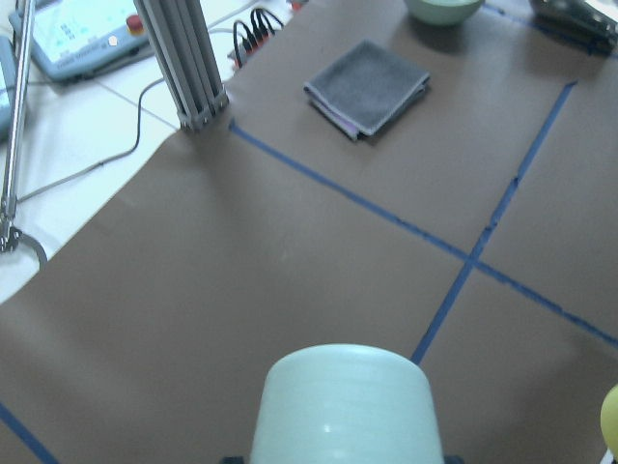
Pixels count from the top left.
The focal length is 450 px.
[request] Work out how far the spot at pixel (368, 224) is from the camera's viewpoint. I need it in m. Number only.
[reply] 0.519
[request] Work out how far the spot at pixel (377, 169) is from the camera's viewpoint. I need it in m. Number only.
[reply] 0.556
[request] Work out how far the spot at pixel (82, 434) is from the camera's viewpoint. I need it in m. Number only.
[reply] 0.426
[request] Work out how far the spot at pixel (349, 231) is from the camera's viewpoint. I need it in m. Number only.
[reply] 0.516
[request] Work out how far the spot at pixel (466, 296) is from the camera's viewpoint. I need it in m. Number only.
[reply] 0.474
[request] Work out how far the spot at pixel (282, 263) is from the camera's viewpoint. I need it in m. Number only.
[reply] 0.502
